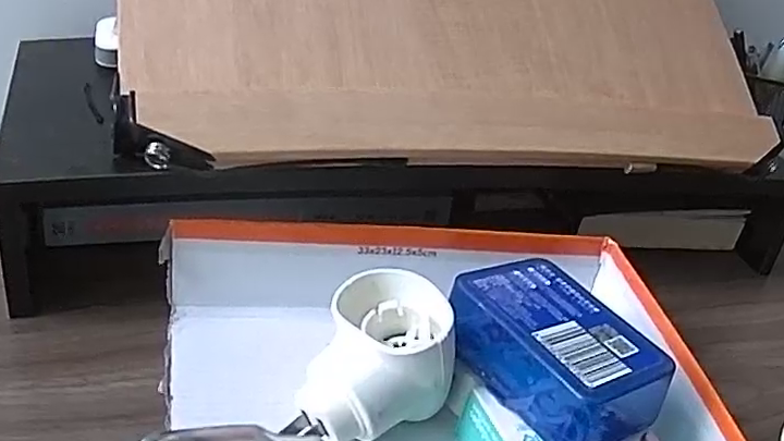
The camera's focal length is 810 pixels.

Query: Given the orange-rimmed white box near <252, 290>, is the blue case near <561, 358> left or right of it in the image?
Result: right
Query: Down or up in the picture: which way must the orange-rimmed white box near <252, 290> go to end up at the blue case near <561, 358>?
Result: down
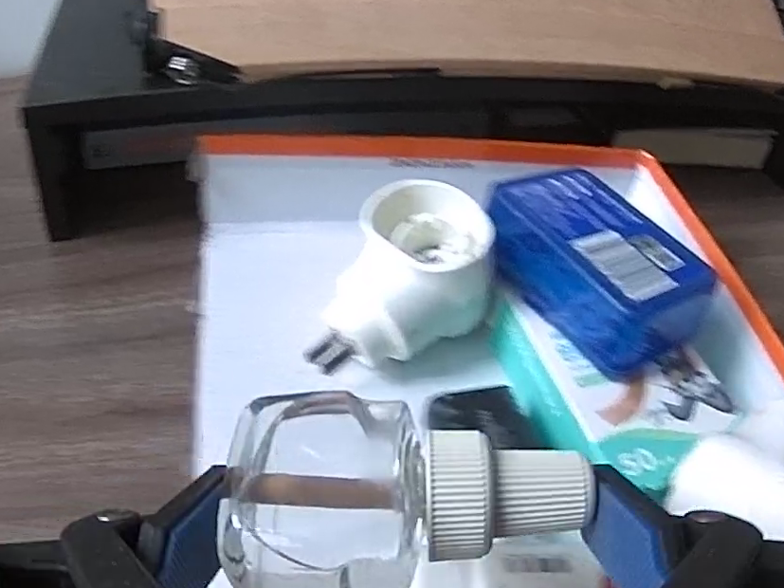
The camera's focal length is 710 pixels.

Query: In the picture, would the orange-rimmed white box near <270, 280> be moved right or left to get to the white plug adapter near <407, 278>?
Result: right
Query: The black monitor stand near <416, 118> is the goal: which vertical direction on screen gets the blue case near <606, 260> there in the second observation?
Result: up
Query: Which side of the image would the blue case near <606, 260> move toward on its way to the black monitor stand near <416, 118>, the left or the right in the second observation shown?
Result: left
